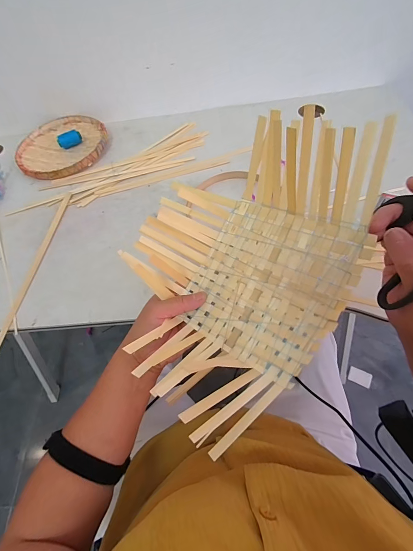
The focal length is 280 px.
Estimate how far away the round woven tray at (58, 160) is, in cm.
66.4
